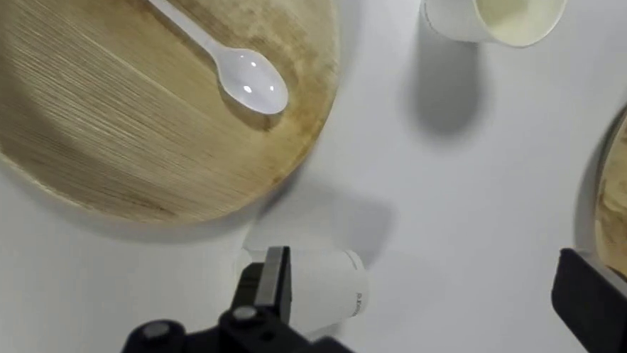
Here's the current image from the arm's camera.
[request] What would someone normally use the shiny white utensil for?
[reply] It is normally used for scooping up and eating food.
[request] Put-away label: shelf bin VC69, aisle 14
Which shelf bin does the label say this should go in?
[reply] Shelf bin VC69
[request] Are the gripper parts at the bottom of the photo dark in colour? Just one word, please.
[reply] Yes
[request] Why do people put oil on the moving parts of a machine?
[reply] Oil reduces friction, so the parts move smoothly and wear out more slowly.
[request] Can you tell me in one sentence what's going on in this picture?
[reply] Black gripper fingers reach in over a white surface holding two white cups, a round tan dish with a white spoon in it, and part of another tan dish at the right edge.
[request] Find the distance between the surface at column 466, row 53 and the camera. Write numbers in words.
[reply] four hundred twenty millimetres
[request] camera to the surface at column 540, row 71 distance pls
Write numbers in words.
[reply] four hundred forty-five millimetres
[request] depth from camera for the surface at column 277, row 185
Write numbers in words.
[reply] three hundred ninety millimetres
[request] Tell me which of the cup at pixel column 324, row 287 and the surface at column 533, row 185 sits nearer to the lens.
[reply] the cup at pixel column 324, row 287
